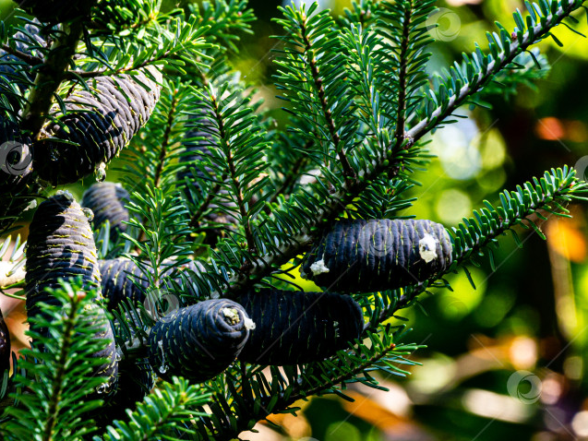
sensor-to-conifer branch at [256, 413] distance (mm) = 316
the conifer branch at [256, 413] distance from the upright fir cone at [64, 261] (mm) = 79
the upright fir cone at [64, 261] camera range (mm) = 297
